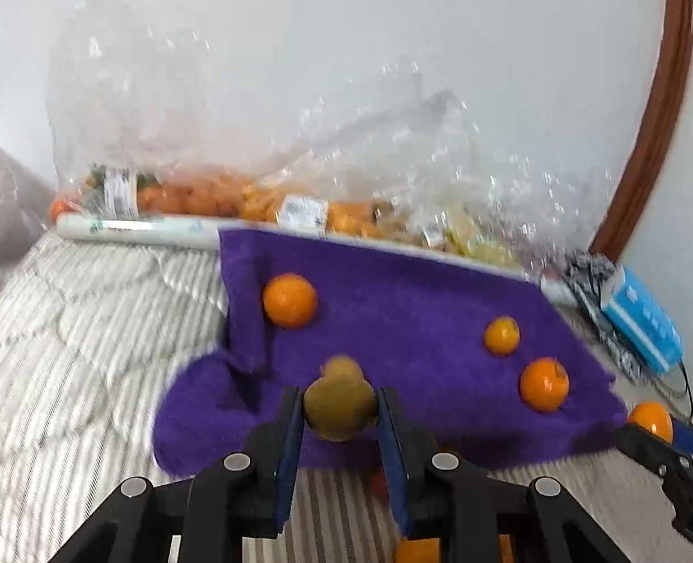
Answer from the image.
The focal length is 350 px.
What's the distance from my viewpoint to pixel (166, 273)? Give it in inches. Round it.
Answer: 11
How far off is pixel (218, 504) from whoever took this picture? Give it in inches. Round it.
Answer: 2
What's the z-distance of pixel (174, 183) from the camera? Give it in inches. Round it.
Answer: 14
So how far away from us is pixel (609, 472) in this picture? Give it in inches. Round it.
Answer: 8
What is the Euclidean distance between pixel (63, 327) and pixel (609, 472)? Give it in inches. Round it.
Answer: 19
